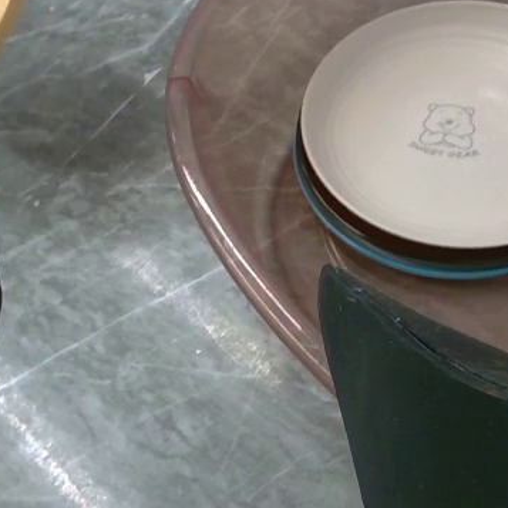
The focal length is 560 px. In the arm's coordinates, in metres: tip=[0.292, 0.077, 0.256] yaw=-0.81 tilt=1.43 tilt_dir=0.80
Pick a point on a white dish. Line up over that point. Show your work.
White dish: pixel (460, 120)
Going straight down, the gripper lands at: (272, 436)
Error right in the image ≈ 0.150 m
Error up in the image ≈ 0.191 m
Image right, in the arm's axes = (cos(yaw), sin(yaw)) = (cos(-0.81), sin(-0.81)) = (0.689, -0.724)
Image up, in the arm's axes = (-sin(yaw), cos(yaw)) = (0.724, 0.689)
Move = error right * image right + error up * image up = 0.150 * (0.689, -0.724) + 0.191 * (0.724, 0.689) = (0.242, 0.023) m
New position = tip + move = (0.292, 0.077) + (0.242, 0.023) = (0.534, 0.100) m
Distance to move = sqrt(0.242^2 + 0.023^2) = 0.243 m
Lined up already (within 0.02 m)? 0.243 >= 0.02, so no
